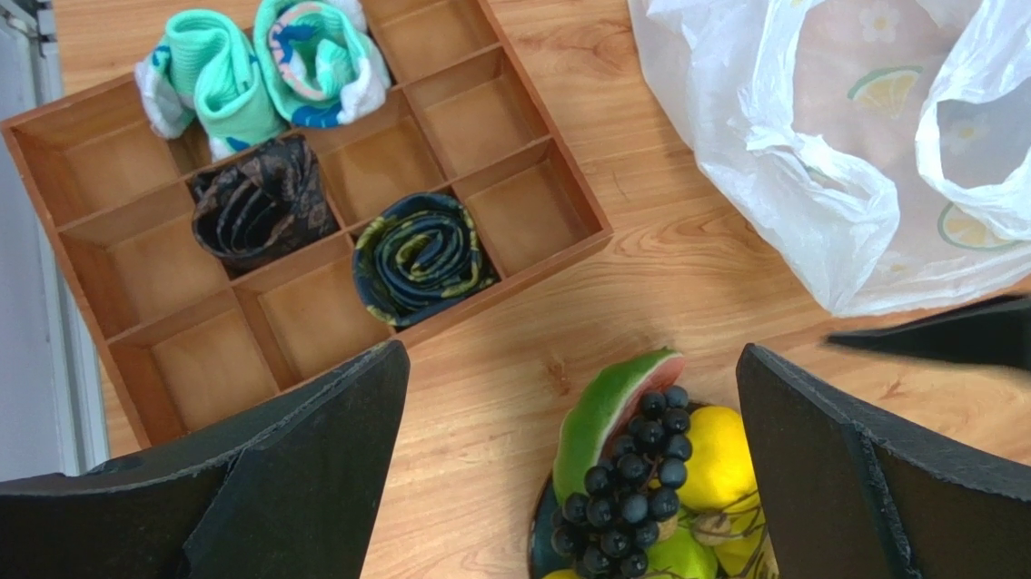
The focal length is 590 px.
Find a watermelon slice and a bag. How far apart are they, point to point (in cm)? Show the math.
Watermelon slice: pixel (645, 373), depth ~ 40.0 cm
Bag: pixel (883, 83), depth ~ 51.6 cm
Difference across the image ~ 32.8 cm
Depth difference = 51.6 - 40.0 = 11.6 cm
Total distance = sqrt(difference across the image**2 + depth difference**2) = sqrt(32.8**2 + 11.6**2) = 34.8 cm
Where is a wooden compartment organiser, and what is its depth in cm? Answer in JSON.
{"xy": [213, 339], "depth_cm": 43.1}
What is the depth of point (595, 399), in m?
0.40
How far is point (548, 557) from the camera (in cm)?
41.2
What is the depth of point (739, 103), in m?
0.31
